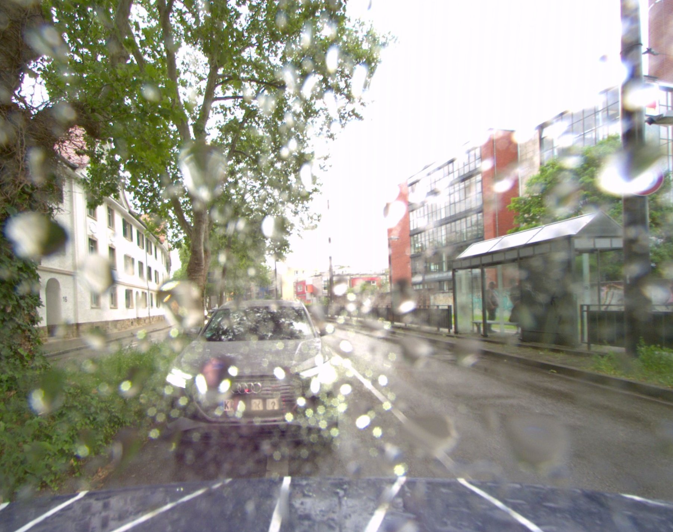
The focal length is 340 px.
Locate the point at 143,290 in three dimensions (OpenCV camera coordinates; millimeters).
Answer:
(-19284, 2349, 31151)

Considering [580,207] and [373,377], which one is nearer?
[373,377]

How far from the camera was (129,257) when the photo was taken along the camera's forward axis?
27907mm

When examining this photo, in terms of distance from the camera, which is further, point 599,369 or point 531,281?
point 531,281

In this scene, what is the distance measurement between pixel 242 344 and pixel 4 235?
334 cm

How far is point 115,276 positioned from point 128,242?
17.1ft

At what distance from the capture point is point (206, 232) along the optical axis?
449 inches

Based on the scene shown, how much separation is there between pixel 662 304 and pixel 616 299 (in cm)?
165

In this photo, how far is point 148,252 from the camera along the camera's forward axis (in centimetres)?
3448

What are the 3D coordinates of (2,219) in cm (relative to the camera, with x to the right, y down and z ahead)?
(-315, -46, 283)

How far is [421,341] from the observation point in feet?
42.7

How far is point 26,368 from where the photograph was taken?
287 centimetres

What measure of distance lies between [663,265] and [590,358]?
24730 millimetres

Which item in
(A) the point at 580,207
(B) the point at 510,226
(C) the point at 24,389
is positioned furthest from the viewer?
(B) the point at 510,226

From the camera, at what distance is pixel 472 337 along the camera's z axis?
1187 centimetres

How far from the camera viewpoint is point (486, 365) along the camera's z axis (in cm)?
884

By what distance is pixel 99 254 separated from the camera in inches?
836

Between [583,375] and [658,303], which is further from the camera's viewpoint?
[658,303]

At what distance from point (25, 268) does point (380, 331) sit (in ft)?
50.8

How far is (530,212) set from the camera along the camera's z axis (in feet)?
98.9

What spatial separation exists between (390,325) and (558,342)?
9536mm

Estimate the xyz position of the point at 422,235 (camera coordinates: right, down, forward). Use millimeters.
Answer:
(10480, -3652, 46594)

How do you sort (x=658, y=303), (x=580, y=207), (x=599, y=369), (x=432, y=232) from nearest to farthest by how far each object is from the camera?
1. (x=599, y=369)
2. (x=658, y=303)
3. (x=580, y=207)
4. (x=432, y=232)
